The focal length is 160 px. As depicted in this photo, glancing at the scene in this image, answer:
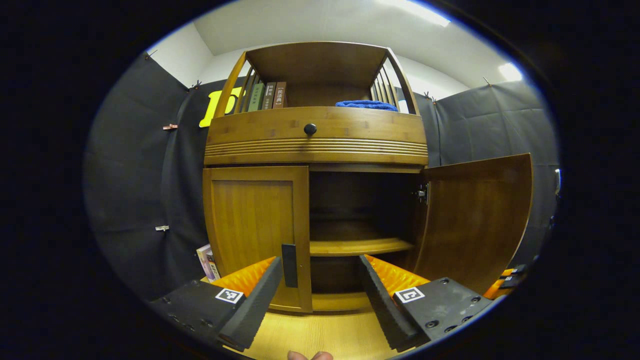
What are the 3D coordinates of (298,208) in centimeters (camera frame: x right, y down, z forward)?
(-4.5, 6.5, 34.5)

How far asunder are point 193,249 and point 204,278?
34.9 centimetres

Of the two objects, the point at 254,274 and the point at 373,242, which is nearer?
the point at 254,274

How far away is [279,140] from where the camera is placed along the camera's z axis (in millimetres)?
340

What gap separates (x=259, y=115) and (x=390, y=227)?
57.0 cm

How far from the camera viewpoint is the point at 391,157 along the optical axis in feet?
1.07

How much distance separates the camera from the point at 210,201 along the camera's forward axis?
13.52 inches

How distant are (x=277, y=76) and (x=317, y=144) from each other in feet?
2.06

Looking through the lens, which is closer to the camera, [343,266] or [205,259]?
[205,259]

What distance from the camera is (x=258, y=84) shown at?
561 millimetres

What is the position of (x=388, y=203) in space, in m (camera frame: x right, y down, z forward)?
(0.260, 0.087, 0.552)

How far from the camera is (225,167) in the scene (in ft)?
1.15

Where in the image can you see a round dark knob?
(310, 129)

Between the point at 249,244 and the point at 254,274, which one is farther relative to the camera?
the point at 249,244

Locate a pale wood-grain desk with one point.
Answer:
(320, 332)

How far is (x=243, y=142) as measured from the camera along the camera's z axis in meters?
0.34

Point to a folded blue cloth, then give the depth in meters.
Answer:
(366,104), 0.415 meters

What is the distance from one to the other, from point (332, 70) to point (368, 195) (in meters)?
0.70

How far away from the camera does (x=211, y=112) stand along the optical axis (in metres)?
0.75

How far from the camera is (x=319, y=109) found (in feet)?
1.12
